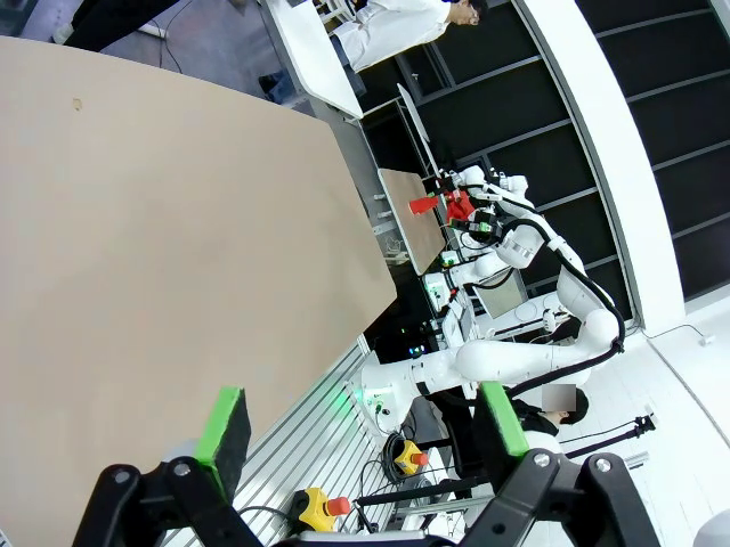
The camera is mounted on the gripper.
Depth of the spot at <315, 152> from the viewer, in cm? ~105.9 cm.
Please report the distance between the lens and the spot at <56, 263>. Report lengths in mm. ~332 mm.
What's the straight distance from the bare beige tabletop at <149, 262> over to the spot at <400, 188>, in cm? ~199.7 cm.
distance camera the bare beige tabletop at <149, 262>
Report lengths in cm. ~45.3 cm.
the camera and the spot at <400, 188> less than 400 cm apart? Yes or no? Yes.
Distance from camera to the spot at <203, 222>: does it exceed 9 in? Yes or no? Yes.
